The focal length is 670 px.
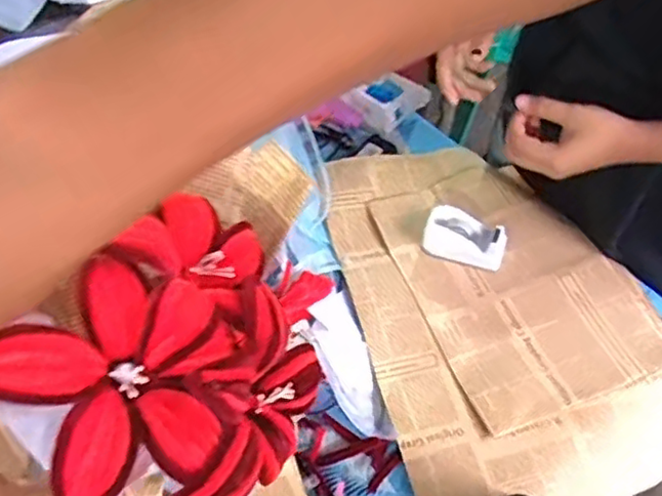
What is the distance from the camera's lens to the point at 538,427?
2.405 ft

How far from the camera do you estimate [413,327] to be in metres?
0.81

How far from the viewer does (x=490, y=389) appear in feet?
2.48

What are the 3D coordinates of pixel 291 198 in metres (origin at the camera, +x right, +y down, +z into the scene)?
(-0.024, -0.031, 0.418)

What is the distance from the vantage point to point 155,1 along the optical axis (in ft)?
0.58

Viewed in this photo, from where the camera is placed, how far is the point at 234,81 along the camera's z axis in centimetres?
18.3

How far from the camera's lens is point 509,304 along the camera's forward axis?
827 mm

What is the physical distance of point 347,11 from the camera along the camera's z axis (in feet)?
0.61

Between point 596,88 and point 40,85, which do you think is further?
point 596,88

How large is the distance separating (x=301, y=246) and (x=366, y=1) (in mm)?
648

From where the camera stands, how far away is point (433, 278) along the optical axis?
0.85m

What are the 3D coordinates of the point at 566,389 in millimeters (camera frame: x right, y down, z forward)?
(263, 158, 753)

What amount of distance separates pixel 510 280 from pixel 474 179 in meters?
0.16

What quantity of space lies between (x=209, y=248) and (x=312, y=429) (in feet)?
1.41

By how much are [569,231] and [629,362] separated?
0.601ft

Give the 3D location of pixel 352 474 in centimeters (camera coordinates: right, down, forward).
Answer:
(2.2, 24.2, 71.8)

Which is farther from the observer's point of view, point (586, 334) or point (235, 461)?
point (586, 334)

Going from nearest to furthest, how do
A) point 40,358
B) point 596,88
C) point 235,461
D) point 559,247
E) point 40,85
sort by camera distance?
1. point 40,85
2. point 40,358
3. point 235,461
4. point 596,88
5. point 559,247

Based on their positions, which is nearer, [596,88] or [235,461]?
[235,461]

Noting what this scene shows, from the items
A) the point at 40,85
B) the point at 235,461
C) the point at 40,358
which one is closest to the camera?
the point at 40,85

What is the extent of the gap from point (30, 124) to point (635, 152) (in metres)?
0.60

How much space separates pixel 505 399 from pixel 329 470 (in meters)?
0.21

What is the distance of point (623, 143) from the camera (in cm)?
64.2
